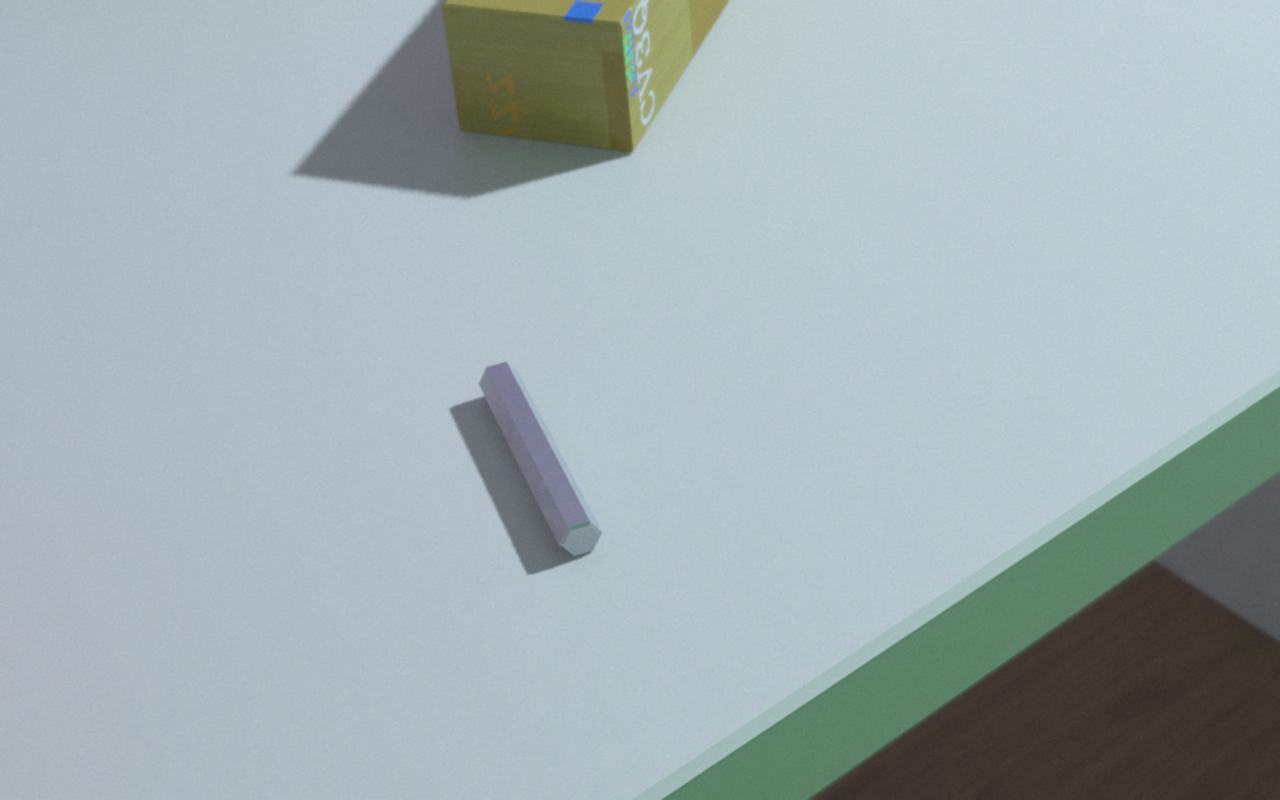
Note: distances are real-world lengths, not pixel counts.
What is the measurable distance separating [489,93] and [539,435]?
0.130 metres

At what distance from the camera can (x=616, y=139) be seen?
0.533 metres

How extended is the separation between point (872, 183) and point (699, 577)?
0.461ft

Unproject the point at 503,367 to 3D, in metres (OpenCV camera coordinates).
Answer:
(-0.029, -0.007, 0.457)

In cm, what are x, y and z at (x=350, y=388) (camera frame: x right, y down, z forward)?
(-6.3, -0.3, 46.9)

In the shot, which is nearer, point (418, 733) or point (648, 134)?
point (418, 733)

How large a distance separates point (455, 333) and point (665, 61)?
0.352ft

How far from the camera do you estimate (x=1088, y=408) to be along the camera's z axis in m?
0.444

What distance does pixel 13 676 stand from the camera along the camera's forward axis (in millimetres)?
407

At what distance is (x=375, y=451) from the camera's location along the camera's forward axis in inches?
17.76

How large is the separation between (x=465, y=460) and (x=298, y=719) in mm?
75

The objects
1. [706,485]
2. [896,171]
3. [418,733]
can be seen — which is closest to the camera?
[418,733]

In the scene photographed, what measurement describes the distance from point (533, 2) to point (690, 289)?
88 mm

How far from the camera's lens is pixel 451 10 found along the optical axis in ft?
1.723

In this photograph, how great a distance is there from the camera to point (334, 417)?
1.513ft

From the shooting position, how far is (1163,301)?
47.1 centimetres

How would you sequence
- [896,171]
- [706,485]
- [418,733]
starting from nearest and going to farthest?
[418,733] < [706,485] < [896,171]

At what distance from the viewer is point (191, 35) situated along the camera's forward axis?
59.9cm

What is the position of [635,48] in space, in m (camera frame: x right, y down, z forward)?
(-0.001, -0.085, 0.523)

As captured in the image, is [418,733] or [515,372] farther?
[515,372]

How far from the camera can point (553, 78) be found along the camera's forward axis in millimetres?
528
